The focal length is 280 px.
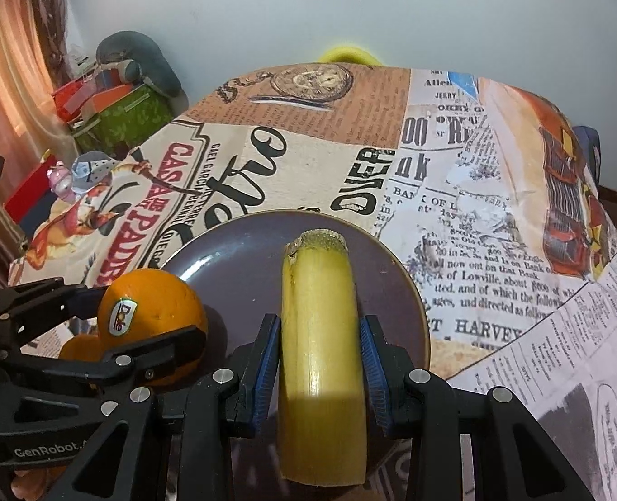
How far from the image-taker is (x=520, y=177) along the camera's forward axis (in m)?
0.208

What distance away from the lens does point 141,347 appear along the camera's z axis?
9.7 cm

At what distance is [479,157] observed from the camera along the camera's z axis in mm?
247

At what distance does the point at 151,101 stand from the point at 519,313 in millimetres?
1625

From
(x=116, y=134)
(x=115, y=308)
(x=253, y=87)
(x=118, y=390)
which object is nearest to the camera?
(x=118, y=390)

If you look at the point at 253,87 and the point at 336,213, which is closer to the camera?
the point at 336,213

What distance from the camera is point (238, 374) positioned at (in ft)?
0.259

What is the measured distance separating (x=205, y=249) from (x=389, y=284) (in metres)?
0.135

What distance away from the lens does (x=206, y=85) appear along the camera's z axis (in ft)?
3.890

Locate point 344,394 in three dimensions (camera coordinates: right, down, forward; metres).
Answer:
(0.013, 0.051, 0.090)

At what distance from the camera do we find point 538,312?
13.6 centimetres

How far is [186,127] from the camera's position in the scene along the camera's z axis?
358mm

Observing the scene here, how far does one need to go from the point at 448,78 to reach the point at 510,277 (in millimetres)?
341

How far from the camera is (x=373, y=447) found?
10.0 cm

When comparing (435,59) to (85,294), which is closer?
(85,294)

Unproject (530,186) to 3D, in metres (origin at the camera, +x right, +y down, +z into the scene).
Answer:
(0.210, -0.062, 0.199)

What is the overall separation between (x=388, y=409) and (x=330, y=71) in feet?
1.564

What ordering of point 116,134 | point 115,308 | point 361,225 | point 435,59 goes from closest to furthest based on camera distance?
point 115,308 → point 361,225 → point 435,59 → point 116,134

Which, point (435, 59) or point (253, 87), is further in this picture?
point (435, 59)

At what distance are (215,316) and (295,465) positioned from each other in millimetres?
117

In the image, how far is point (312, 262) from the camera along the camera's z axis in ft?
0.398

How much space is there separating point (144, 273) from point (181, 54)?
4.832 ft

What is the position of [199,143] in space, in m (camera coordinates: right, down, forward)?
(-0.153, -0.149, 0.349)
